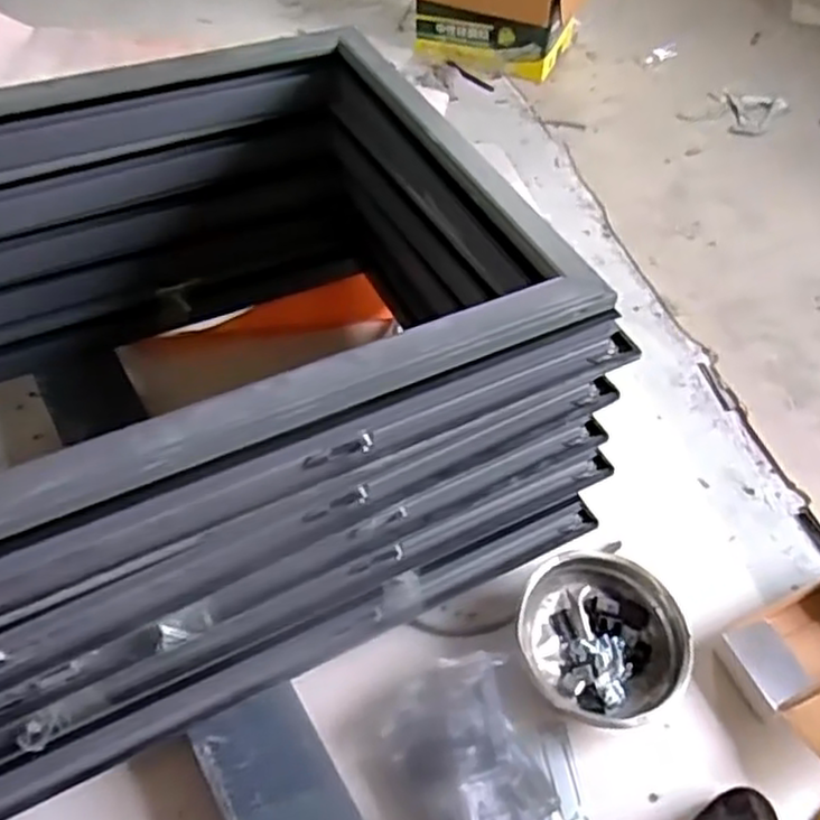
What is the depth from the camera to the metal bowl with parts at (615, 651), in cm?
86.5
